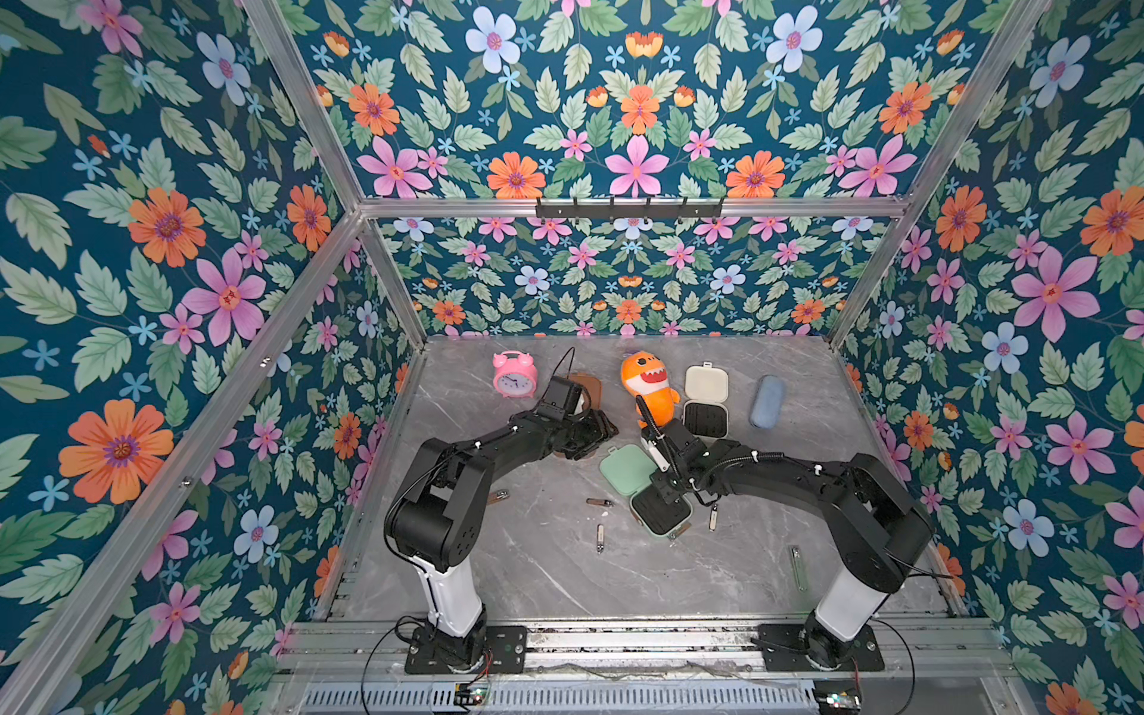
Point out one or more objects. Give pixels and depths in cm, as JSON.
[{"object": "cream open clipper case", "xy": [706, 385], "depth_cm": 111.3}, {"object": "blue closed case", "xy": [770, 392], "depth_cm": 108.8}, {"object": "white vented cable duct", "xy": [317, 698], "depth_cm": 71.4}, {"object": "green nail file", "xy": [798, 563], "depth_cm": 83.7}]
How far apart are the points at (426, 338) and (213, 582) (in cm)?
75.1
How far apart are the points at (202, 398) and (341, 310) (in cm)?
36.4
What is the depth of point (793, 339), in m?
1.230
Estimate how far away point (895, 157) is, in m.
0.880
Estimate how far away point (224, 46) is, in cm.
64.7
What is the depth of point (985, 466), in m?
0.799
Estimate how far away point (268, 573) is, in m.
0.737
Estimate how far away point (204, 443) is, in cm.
57.2
